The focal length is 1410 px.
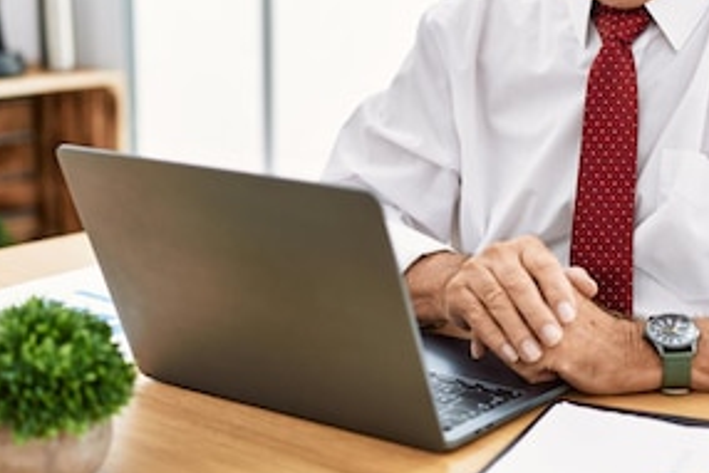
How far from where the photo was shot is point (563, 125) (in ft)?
5.56

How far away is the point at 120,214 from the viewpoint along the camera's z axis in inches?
47.3

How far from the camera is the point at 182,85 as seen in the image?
3.51 m

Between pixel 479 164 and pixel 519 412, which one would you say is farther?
pixel 479 164

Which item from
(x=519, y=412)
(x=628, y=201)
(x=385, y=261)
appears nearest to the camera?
(x=385, y=261)

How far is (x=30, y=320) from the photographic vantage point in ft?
3.42

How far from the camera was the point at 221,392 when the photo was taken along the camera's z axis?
1272 mm

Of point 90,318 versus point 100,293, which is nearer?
point 90,318

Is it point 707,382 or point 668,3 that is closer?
point 707,382

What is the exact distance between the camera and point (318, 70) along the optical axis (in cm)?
318

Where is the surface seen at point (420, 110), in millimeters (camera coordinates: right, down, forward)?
(85, -164, 1826)

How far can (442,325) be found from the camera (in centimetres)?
148

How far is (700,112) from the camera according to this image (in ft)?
5.19

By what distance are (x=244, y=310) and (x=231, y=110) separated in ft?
7.48

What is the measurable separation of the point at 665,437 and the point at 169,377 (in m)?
0.46

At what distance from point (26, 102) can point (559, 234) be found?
88.7 inches

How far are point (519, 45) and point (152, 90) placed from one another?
6.49 ft

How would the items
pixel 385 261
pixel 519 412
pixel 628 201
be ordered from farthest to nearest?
pixel 628 201 → pixel 519 412 → pixel 385 261

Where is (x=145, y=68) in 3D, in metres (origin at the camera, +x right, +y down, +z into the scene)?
(-0.53, -0.43, 3.60)

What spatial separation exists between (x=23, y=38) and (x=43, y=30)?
0.21 meters

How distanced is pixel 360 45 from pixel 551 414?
197 centimetres

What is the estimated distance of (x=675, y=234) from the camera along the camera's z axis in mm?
1564

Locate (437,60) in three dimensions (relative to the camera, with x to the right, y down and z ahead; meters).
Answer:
(0.11, -0.23, 1.82)
